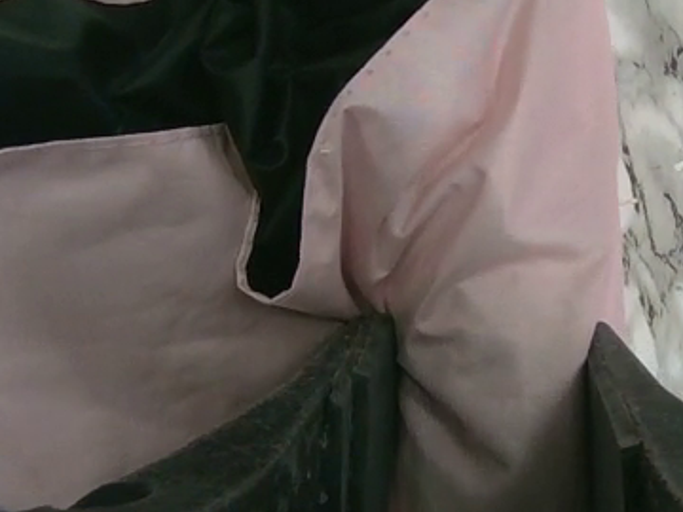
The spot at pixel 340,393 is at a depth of 107 millimeters.
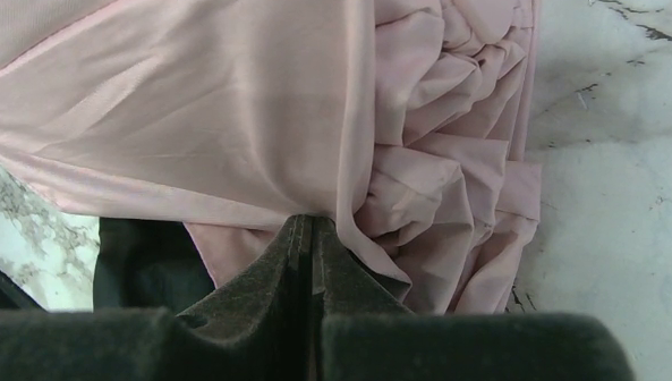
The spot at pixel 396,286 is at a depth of 117 millimeters.
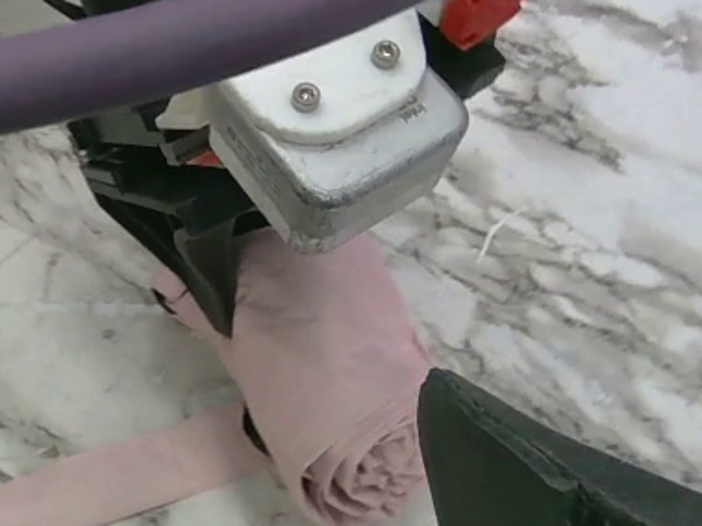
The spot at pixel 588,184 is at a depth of 395 millimeters.
